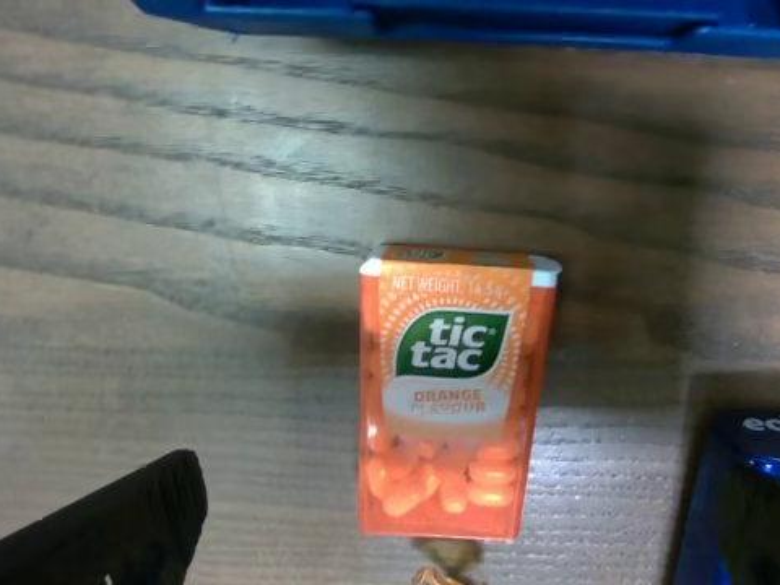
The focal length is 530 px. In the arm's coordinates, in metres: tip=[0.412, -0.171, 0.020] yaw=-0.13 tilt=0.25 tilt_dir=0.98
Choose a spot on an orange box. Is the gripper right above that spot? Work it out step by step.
Orange box: at (457, 413)
Where the gripper would land: (444, 442)
Offset right in the image: about 0.002 m
Offset up in the image: about 0.007 m
Image right, in the arm's axes = (cos(yaw), sin(yaw)) = (cos(-0.13), sin(-0.13)) = (0.992, -0.130)
Image up, in the arm's axes = (-sin(yaw), cos(yaw)) = (0.130, 0.992)
Move = offset right * image right + offset up * image up = 0.002 * (0.992, -0.130) + 0.007 * (0.130, 0.992) = (0.003, 0.007) m
New position = tip + move = (0.412, -0.171) + (0.003, 0.007) = (0.415, -0.164) m
Length of the move = sqrt(0.003^2 + 0.007^2) = 0.008 m
Lined up (within 0.02 m)? 0.008 < 0.02, so yes
